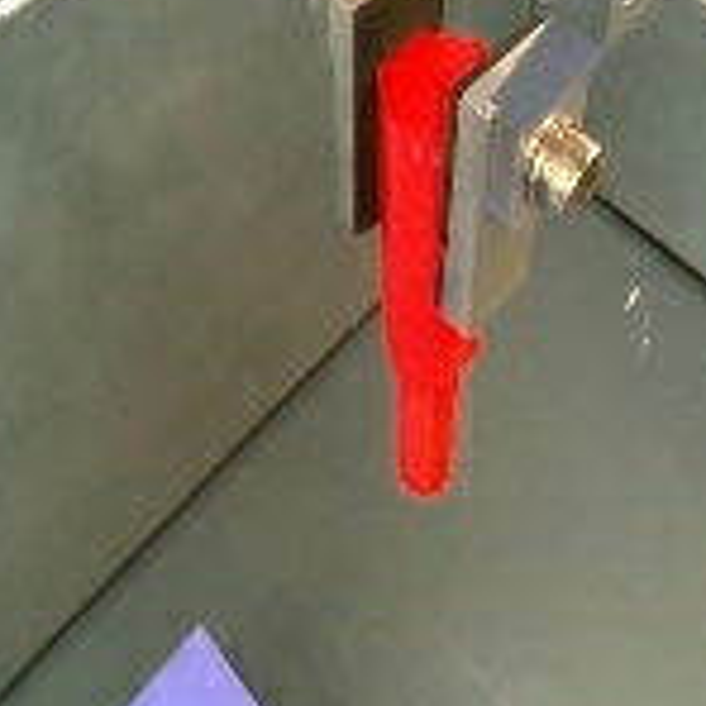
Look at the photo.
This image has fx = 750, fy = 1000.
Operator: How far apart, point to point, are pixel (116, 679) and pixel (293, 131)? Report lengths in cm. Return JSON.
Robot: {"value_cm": 25.2}
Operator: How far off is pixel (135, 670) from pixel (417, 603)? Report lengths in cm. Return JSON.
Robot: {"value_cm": 14.9}
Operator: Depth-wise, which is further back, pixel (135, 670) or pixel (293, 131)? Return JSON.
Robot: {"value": "pixel (293, 131)"}
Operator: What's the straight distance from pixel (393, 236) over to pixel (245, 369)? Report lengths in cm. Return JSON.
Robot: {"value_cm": 30.3}
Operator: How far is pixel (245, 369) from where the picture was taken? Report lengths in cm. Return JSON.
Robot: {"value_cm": 44.1}
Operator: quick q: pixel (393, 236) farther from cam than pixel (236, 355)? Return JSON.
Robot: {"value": false}
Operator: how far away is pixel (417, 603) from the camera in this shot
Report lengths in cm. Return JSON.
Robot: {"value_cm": 39.6}
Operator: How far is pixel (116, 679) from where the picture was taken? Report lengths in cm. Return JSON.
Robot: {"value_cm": 38.4}
